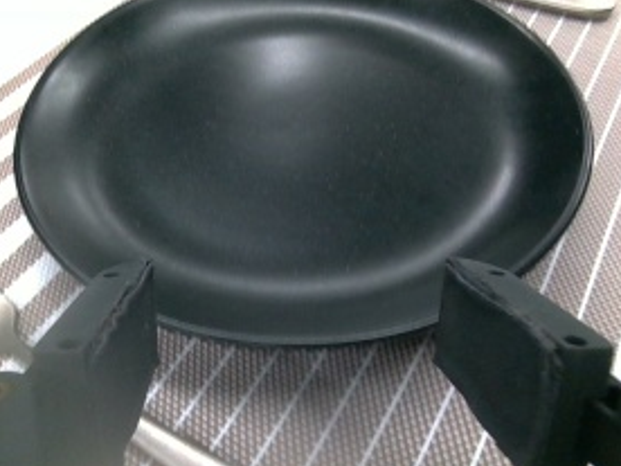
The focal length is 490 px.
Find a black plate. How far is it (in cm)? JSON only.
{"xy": [304, 142], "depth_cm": 20.0}
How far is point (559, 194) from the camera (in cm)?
15.2
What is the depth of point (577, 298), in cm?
15.9
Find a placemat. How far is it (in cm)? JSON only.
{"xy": [345, 422], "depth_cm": 14.2}
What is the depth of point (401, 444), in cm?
13.8
